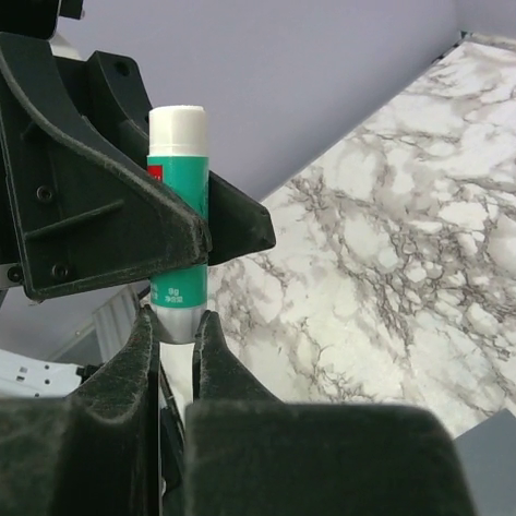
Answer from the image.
> Can I get the width of the small white cap near [177, 126]?
1.7 centimeters.
> how far away is the green glue stick near [177, 160] from the camera in this shot
12.7 centimeters.
> In three-dimensional space, how far apart are the small white cap near [177, 126] and the green glue stick near [177, 160]?
1.0 centimeters.
